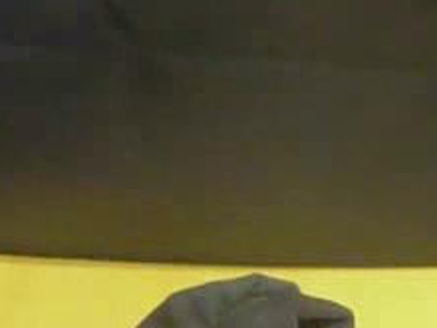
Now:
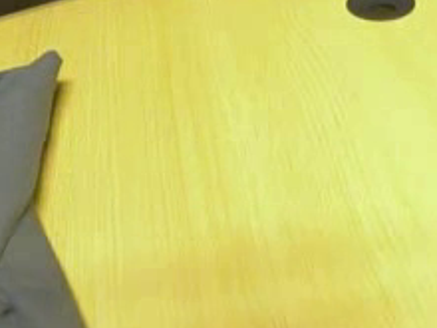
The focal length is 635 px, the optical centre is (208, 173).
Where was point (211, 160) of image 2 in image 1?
out of view
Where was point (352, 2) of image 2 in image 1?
out of view
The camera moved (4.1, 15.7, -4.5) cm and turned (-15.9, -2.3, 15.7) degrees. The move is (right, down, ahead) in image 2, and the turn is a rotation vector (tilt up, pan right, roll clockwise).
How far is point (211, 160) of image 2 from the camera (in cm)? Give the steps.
Same point in image 1: out of view, so can't triangulate
Depth by eye ≈ 38.9 cm
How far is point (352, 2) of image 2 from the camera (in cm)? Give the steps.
Same point in image 1: out of view, so can't triangulate
Depth by eye ≈ 48.7 cm
